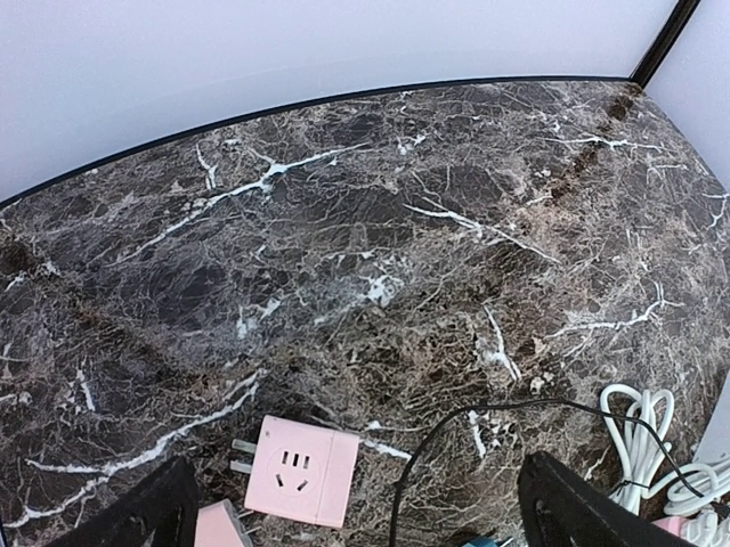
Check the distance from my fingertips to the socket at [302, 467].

13.3 centimetres

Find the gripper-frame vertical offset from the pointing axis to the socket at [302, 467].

down 9.9 centimetres

